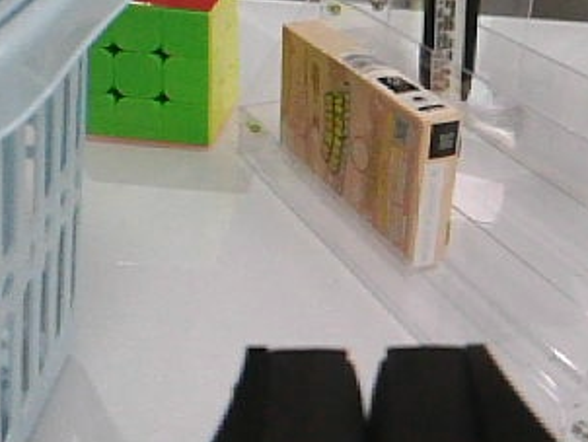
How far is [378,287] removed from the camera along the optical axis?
1.562 ft

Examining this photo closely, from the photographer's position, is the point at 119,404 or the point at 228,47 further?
the point at 228,47

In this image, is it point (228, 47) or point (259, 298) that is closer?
point (259, 298)

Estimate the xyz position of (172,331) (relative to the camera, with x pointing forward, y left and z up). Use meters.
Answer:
(0.442, 0.055, -0.050)

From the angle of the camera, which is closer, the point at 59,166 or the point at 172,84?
the point at 59,166

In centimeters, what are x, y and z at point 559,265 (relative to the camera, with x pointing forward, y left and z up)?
(50.0, -14.0, -2.4)

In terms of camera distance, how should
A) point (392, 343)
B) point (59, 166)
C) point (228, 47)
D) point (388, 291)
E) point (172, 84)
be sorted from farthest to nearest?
1. point (228, 47)
2. point (172, 84)
3. point (388, 291)
4. point (392, 343)
5. point (59, 166)

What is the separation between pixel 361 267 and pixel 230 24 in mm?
218

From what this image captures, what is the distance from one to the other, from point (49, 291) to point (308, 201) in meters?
0.216

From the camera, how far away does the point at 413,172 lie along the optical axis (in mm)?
460

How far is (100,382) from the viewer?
41.1 centimetres

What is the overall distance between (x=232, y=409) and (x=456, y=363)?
0.026 m

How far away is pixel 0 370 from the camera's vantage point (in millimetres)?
319

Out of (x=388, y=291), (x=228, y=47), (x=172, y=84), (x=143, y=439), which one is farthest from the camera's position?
(x=228, y=47)

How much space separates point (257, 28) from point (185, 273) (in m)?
0.385

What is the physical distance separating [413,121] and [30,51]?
248 millimetres

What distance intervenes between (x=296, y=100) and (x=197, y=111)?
69 millimetres

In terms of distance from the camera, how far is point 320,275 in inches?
19.15

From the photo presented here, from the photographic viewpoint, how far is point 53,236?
351 millimetres

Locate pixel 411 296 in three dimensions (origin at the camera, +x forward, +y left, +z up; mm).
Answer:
(470, -58, -37)

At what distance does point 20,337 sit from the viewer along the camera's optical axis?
0.330m

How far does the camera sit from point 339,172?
1.739 feet

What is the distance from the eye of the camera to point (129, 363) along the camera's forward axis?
0.423 meters
